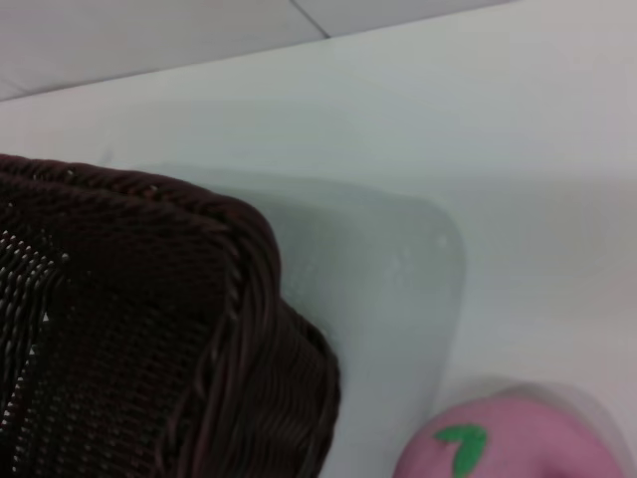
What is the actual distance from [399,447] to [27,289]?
264mm

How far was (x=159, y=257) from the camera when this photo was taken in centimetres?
27.1

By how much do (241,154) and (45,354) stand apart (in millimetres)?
171

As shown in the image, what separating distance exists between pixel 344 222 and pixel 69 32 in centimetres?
28.4

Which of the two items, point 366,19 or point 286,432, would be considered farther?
point 366,19

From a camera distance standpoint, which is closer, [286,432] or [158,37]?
[286,432]

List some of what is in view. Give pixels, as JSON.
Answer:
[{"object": "peach", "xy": [518, 449]}]

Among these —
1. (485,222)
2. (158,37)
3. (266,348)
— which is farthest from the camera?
(158,37)

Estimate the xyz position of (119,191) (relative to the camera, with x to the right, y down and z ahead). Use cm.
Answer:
(-8.4, -2.0, 24.7)

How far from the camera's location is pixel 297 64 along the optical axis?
36.3 centimetres

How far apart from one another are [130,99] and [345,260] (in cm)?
28.0

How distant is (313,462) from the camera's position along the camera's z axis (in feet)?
0.811

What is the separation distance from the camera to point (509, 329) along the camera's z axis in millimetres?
224

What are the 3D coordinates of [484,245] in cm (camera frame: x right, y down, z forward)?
(6.4, 0.2, 24.2)

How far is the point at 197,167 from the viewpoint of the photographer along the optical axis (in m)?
0.387

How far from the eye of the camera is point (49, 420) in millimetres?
353

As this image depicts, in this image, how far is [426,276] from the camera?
0.831ft

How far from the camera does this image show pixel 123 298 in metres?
0.351
